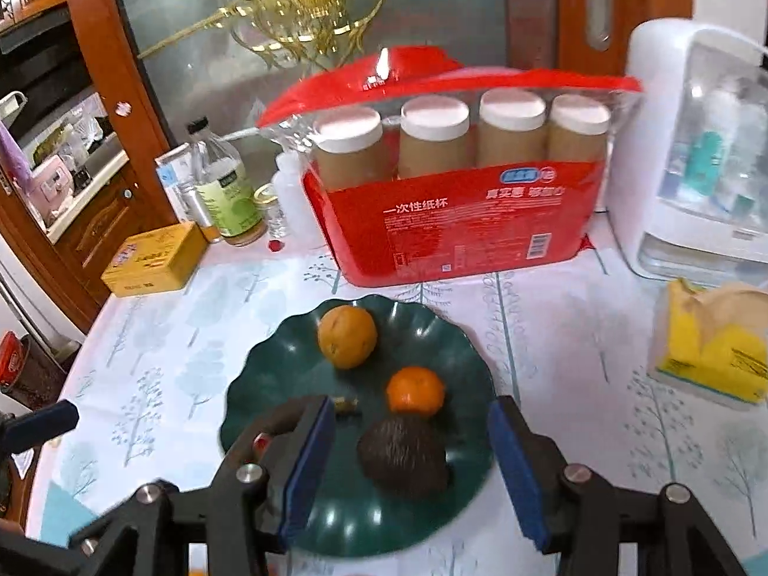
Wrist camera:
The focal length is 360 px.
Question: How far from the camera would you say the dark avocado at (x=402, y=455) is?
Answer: Roughly 0.220 meters.

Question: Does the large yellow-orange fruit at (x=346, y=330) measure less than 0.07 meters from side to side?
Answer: yes

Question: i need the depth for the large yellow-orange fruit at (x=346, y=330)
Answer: Estimated at 0.298 meters.

